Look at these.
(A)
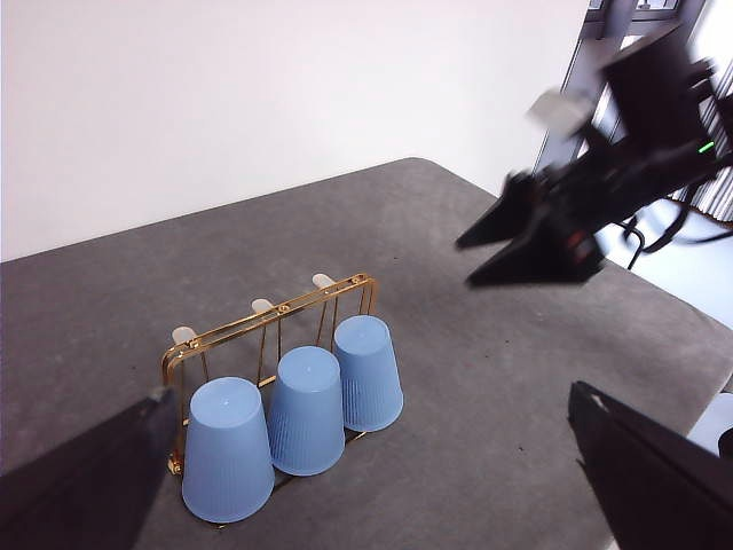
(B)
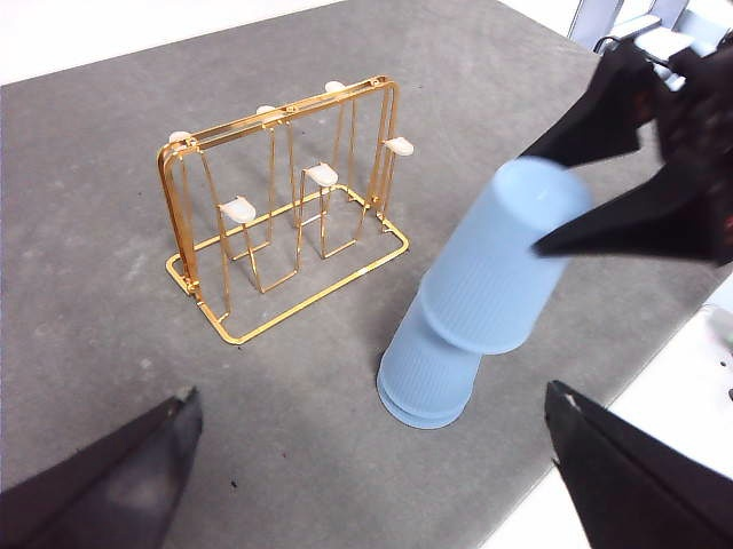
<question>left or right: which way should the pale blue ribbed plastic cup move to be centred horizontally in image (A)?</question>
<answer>right</answer>
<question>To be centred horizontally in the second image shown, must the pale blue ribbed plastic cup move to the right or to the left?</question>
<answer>left</answer>
